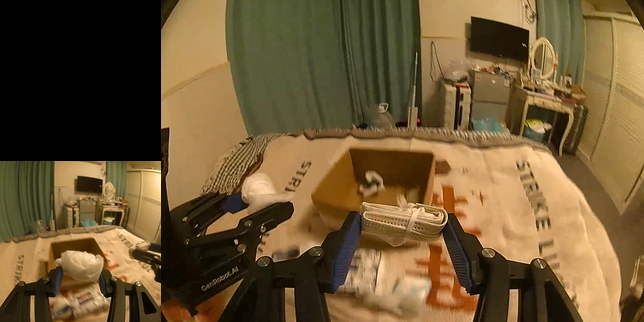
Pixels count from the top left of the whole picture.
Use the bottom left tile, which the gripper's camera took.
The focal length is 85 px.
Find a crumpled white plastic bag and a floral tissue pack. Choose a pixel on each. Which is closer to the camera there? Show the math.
Crumpled white plastic bag: pixel (81, 267), depth ≈ 9.5 cm
Floral tissue pack: pixel (84, 300), depth ≈ 22.1 cm
Compare the depths: 9.5 < 22.1
Closer to the camera: crumpled white plastic bag
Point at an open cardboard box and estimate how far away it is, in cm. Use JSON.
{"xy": [74, 244], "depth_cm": 42.8}
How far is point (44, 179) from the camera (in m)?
1.527
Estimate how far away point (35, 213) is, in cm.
189.4
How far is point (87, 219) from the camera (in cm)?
196.0
